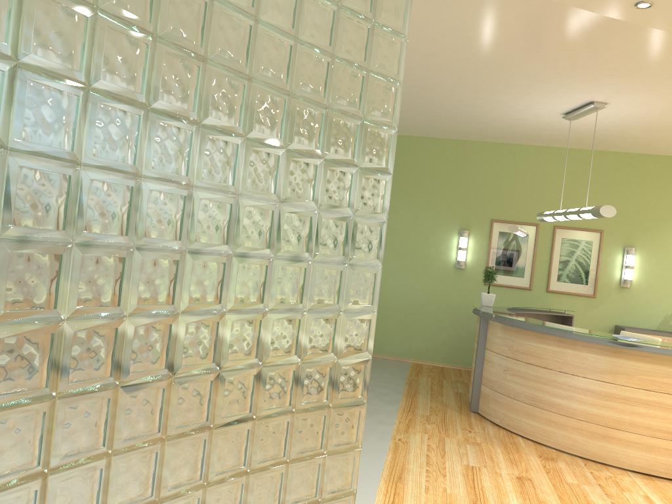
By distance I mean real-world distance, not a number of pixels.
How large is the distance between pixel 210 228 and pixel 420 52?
4.00 m

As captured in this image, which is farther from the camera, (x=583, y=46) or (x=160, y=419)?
(x=583, y=46)

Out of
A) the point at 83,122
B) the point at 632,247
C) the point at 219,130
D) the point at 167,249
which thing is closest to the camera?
the point at 83,122

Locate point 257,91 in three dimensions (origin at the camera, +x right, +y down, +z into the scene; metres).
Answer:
(-0.27, -0.55, 2.00)

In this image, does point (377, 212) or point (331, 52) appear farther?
point (377, 212)

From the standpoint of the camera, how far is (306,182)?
2.22 meters

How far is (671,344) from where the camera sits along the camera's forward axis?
513cm

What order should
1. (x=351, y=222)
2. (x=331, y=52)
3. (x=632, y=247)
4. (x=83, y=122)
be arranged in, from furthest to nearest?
1. (x=632, y=247)
2. (x=351, y=222)
3. (x=331, y=52)
4. (x=83, y=122)

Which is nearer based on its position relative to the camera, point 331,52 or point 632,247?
point 331,52

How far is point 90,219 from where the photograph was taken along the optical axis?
1.53 meters

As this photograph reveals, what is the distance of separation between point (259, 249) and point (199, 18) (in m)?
0.78

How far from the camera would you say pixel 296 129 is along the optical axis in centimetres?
216

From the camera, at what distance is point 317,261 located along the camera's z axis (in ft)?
7.51

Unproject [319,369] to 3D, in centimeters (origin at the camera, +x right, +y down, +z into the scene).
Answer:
(-7, 48, 236)

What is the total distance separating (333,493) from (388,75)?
1783mm

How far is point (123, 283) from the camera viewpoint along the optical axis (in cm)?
164

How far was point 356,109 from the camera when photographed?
2.37 meters

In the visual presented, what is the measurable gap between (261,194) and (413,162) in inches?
285

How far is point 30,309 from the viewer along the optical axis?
4.62ft

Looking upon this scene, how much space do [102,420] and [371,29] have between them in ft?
5.80

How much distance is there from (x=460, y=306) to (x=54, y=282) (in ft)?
26.0

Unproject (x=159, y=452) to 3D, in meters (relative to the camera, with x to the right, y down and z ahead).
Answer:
(-0.55, 0.62, 1.81)

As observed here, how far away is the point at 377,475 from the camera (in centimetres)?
434
